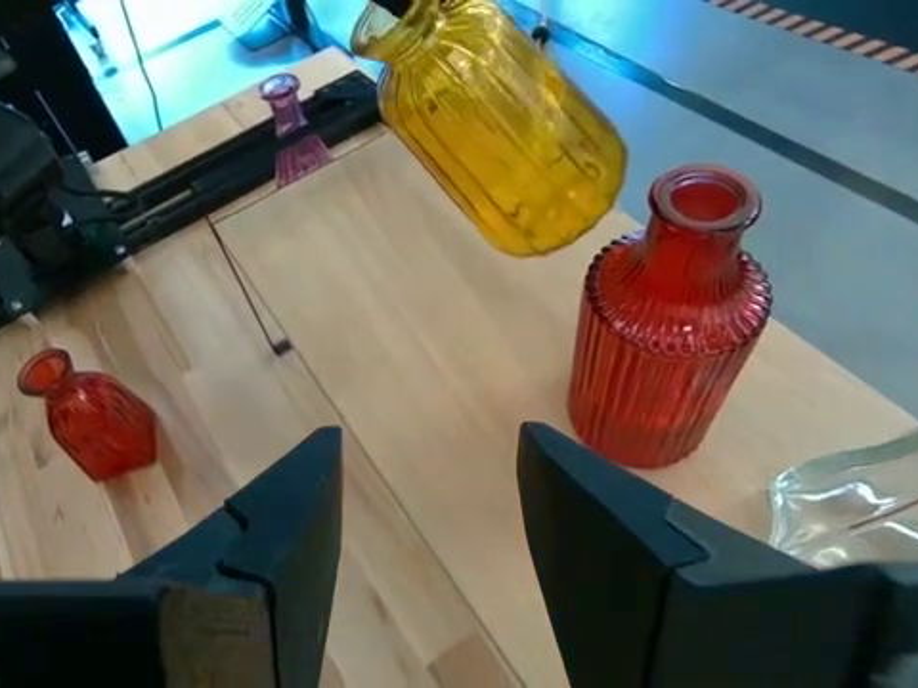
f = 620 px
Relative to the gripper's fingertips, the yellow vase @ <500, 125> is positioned 1.3 inches right, 2.0 inches up and 5.4 inches forward.
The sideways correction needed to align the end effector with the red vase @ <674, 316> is 3.4 inches right.
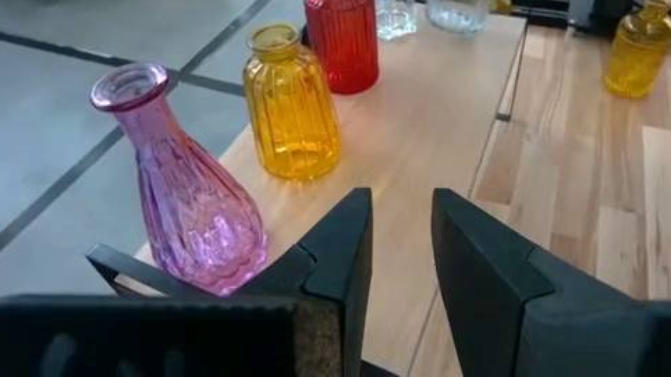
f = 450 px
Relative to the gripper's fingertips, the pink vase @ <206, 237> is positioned 3.9 inches left, 3.3 inches down and 4.6 inches forward.
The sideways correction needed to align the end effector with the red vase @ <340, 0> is 1.2 inches left.
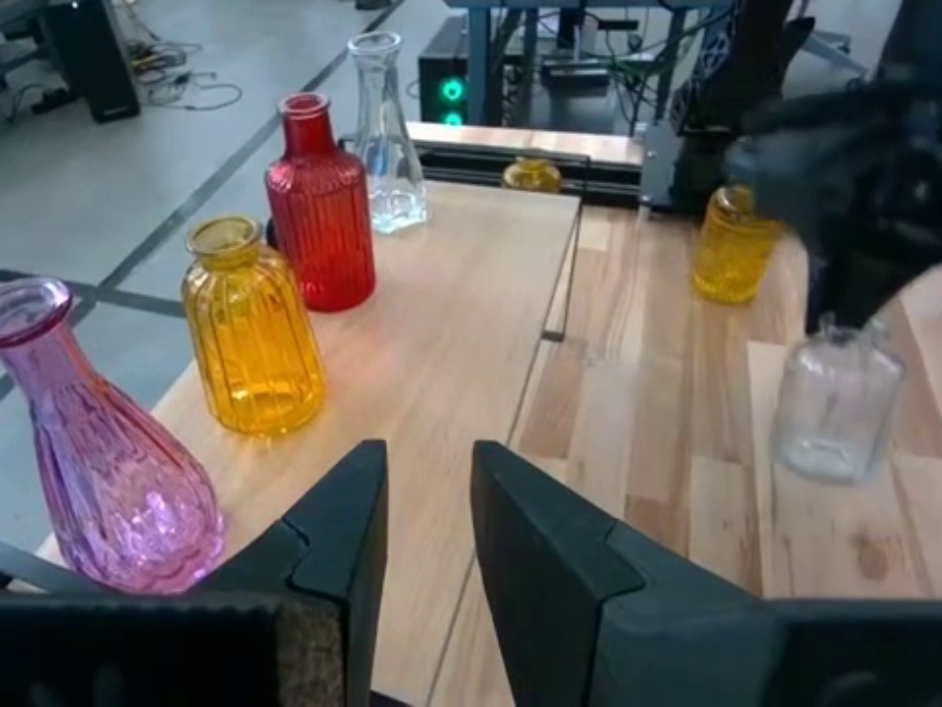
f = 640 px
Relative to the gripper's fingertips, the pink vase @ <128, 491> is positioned 4.2 inches left, 3.0 inches down and 4.5 inches forward.
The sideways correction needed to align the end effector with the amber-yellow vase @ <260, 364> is 2.7 inches left.
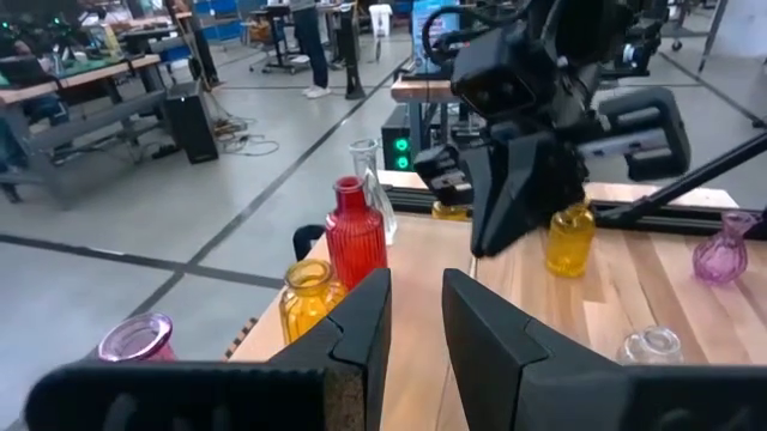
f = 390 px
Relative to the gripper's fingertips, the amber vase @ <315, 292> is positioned 2.4 inches left, 3.5 inches down and 5.8 inches forward.
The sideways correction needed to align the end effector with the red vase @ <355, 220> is 1.6 inches left.
